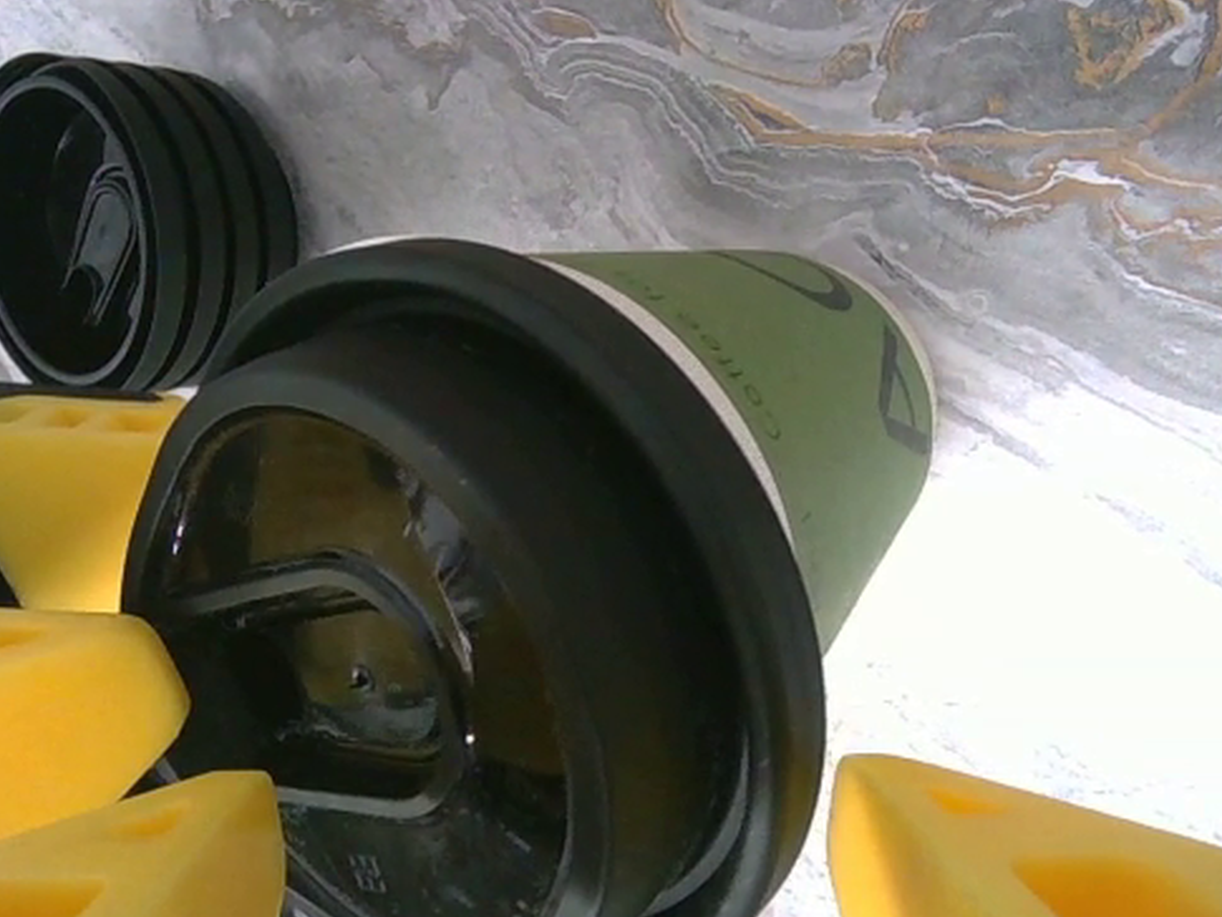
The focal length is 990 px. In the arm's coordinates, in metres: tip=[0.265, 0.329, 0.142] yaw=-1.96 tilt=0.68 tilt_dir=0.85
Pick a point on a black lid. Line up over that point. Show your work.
Black lid: pixel (61, 197)
Going straight down, the gripper lands at: (553, 809)
Gap right in the picture ≈ -0.235 m
Gap up in the picture ≈ 0.061 m
Picture right, in the arm's axes = (cos(yaw), sin(yaw)) = (cos(-1.96), sin(-1.96)) = (-0.379, -0.925)
Picture up, in the arm's axes = (-sin(yaw), cos(yaw)) = (0.925, -0.379)
Move = gap right × picture right + gap up × picture up = -0.235 × (-0.379, -0.925) + 0.061 × (0.925, -0.379) = (0.145, 0.194) m
New position = tip + move = (0.265, 0.329) + (0.145, 0.194) = (0.410, 0.523) m
Length of the move = √(0.145² + 0.194²) = 0.242 m
Lined up before the move (within 0.02 m)? 0.242 ≥ 0.02, so no
